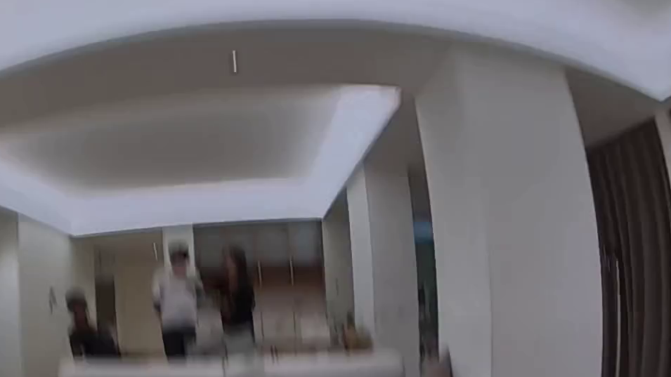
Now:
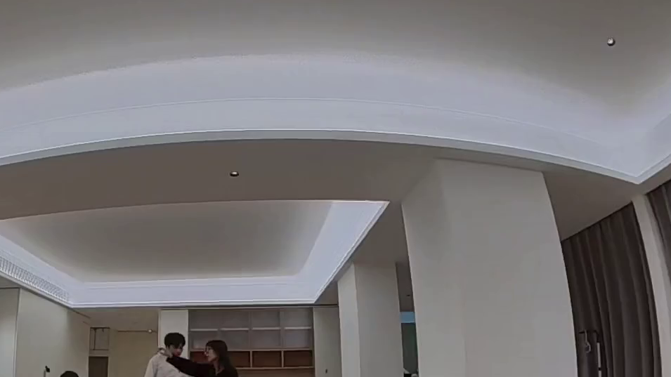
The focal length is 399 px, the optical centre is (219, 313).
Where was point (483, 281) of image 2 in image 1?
[504, 185]
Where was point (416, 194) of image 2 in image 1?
[430, 90]
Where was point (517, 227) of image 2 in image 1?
[539, 132]
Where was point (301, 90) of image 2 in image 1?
out of view
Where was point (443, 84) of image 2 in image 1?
out of view
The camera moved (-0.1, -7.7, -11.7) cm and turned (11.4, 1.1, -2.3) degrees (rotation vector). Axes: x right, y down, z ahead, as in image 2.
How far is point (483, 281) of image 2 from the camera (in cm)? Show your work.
Same point in image 1: (504, 185)
Lens distortion: too large to triangulate
Estimated depth ≈ 178.1 cm
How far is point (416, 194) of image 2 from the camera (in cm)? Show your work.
Same point in image 1: (430, 90)
Lens distortion: too large to triangulate
Estimated depth ≈ 222.5 cm
